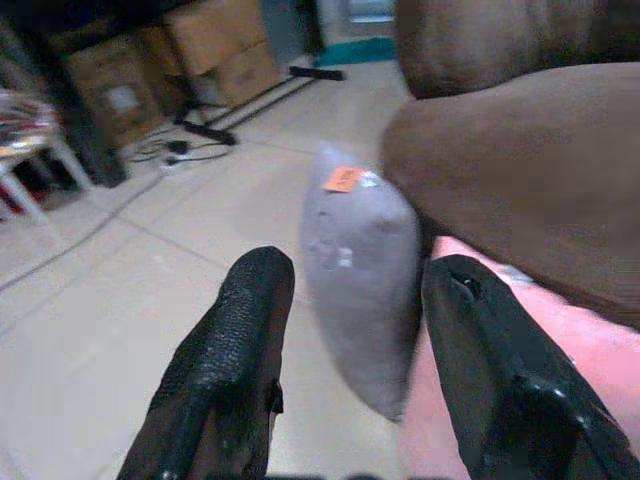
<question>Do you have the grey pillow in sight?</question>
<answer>yes</answer>
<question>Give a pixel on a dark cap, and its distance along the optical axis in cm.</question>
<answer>I can't answer that: there isn't a dark cap in the photo.</answer>
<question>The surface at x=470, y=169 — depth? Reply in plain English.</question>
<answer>From the look of it, the surface at x=470, y=169 is 50.7cm from the camera.</answer>
